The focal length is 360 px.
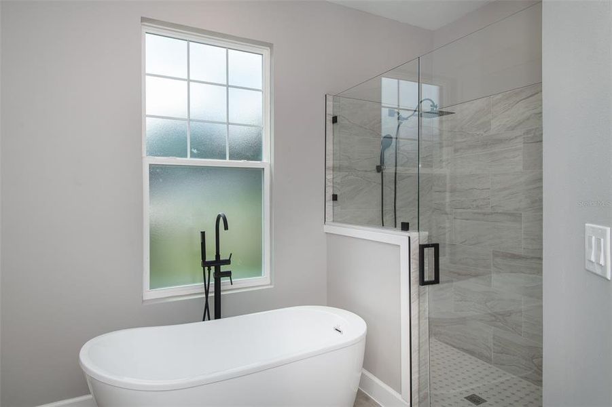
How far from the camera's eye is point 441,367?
2072mm

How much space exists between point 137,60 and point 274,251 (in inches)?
62.3

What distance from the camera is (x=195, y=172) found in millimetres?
2547

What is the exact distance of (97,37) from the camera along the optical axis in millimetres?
2197

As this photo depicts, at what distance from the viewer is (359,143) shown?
105 inches

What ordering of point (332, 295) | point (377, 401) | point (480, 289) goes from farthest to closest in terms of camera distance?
point (332, 295) > point (377, 401) > point (480, 289)

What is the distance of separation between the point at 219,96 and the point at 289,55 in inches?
25.1

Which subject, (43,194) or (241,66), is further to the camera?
(241,66)

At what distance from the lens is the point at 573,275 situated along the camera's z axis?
107cm

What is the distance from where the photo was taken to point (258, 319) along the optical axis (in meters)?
2.41

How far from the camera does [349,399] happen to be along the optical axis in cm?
202

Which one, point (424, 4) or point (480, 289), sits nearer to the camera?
point (480, 289)

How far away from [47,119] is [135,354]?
144cm

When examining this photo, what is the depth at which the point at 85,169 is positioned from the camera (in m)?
2.17

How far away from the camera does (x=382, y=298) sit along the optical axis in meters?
2.35

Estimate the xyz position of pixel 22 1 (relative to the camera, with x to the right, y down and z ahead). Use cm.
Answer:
(-157, -112, 201)

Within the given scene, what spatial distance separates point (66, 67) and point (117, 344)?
5.31 ft

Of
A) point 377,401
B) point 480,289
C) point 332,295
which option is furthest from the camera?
point 332,295

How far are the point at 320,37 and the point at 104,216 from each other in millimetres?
2077

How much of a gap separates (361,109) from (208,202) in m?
1.30

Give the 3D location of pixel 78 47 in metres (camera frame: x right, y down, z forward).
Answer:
(-1.35, -0.93, 2.15)

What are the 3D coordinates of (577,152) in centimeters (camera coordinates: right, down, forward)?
(79, -15, 105)

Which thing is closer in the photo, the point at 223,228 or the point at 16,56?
the point at 16,56
